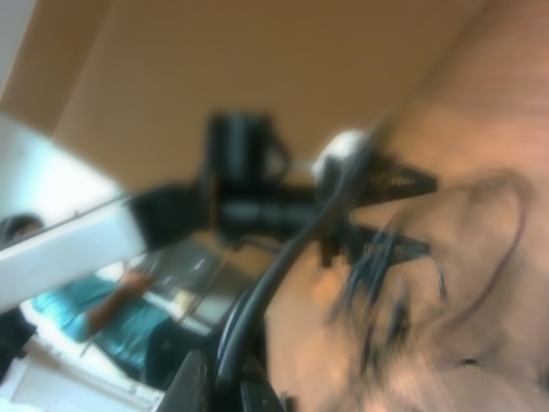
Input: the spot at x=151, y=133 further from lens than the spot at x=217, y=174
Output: yep
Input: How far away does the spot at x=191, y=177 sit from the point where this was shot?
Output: It's 943 millimetres away.
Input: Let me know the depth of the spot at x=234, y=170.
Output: 424 millimetres.
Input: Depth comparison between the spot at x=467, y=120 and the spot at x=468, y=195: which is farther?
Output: Probably the spot at x=467, y=120.
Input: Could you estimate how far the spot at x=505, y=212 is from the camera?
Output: Roughly 486 millimetres from the viewpoint.
